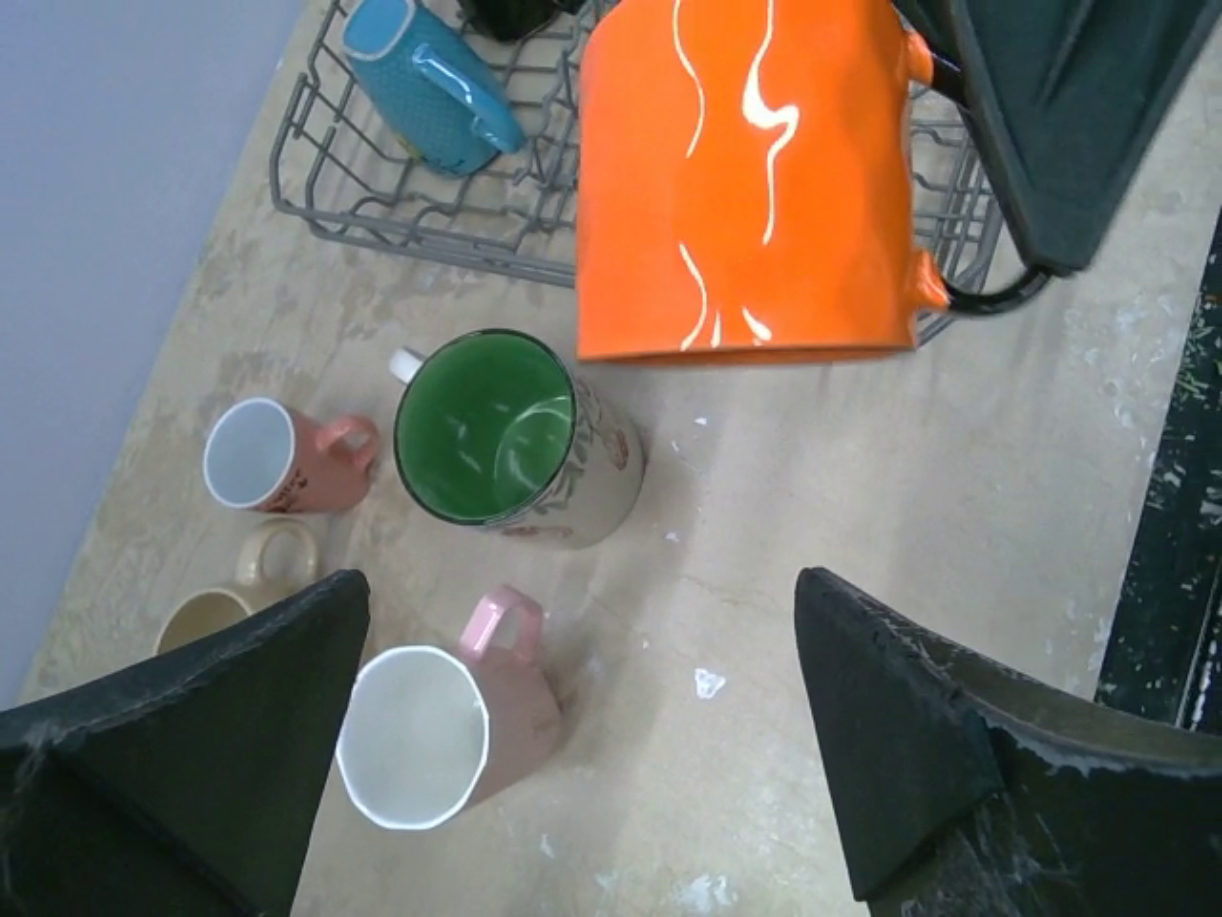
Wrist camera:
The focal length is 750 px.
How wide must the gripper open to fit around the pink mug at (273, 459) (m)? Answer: 0.061
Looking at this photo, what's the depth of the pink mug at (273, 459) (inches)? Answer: 18.3
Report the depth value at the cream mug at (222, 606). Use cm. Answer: 44.1
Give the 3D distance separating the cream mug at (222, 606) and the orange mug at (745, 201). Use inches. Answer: 16.3
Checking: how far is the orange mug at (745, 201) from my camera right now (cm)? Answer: 15.4
